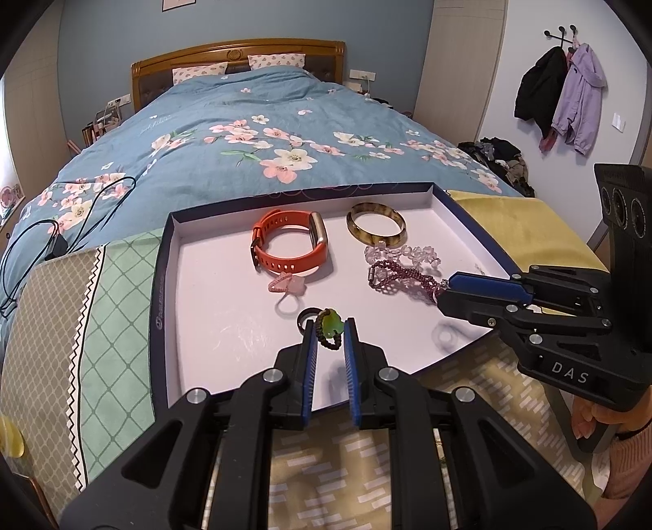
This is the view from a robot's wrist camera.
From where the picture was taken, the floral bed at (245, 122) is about 25 inches away.
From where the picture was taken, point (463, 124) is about 66 inches away.
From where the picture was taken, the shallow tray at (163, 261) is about 6 inches away.
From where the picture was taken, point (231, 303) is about 7 inches away.
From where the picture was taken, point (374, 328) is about 7 inches away.
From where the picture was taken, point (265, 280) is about 8 inches away.
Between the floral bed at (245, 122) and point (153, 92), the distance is 64 inches.
